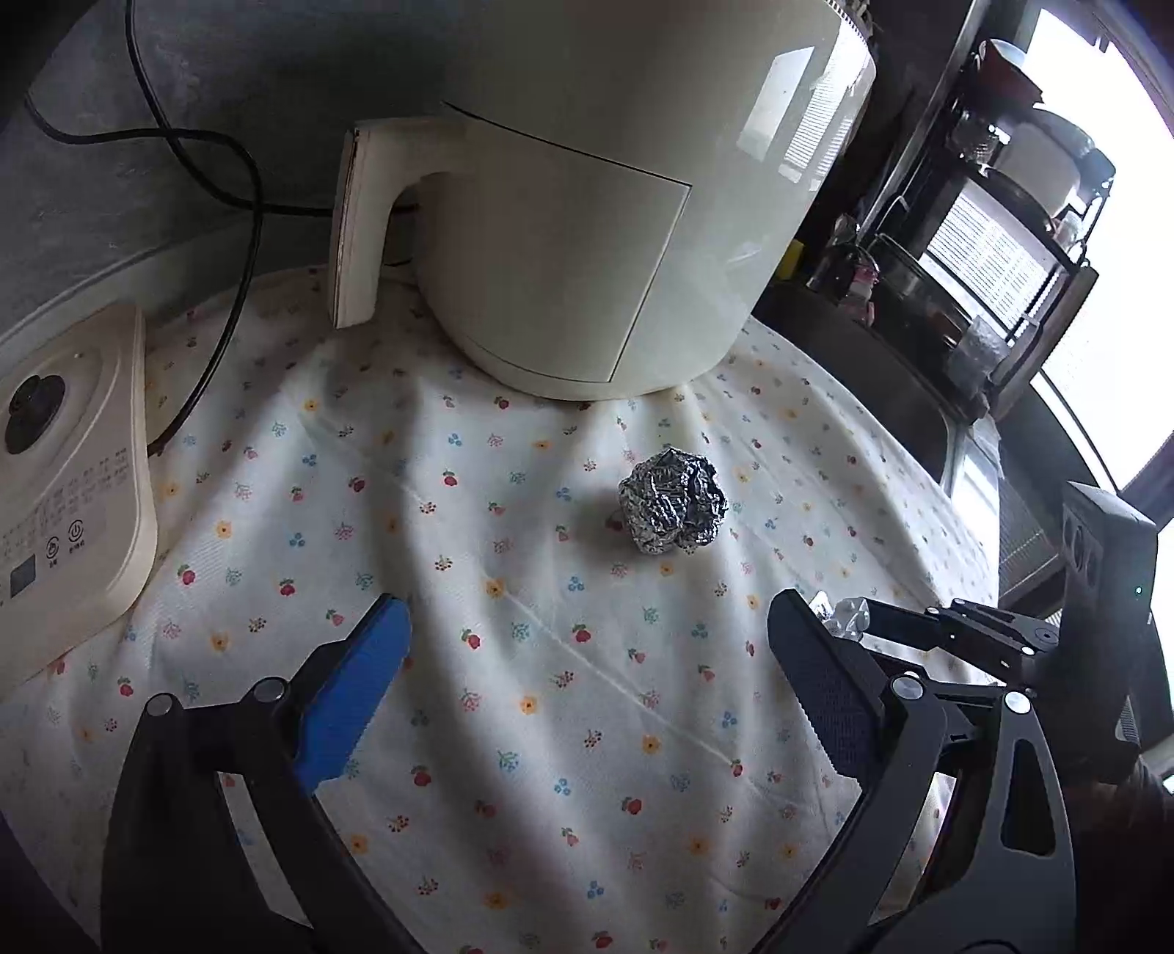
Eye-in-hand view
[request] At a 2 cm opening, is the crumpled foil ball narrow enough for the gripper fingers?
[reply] No.
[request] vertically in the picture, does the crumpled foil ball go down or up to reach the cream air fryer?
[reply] up
